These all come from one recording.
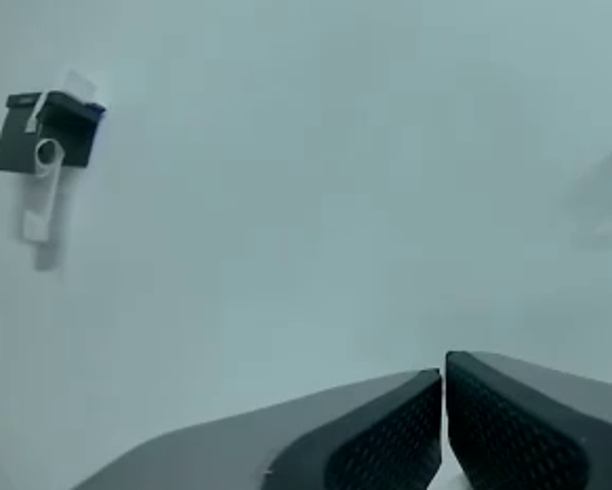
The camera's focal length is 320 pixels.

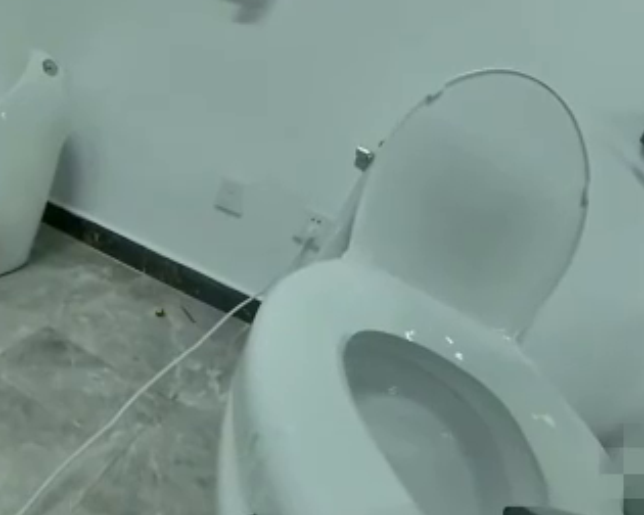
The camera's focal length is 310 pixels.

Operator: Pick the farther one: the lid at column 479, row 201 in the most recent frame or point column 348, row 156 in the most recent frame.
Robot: Point column 348, row 156 in the most recent frame
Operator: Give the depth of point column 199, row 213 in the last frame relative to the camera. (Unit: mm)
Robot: Approx. 911 millimeters
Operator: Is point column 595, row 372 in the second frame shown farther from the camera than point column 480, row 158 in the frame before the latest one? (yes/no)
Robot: Yes
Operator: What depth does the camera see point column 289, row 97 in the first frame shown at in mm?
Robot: Approx. 478 millimeters
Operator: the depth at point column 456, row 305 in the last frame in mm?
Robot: Approx. 435 millimeters
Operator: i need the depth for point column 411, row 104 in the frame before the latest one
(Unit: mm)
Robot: Approx. 438 millimeters
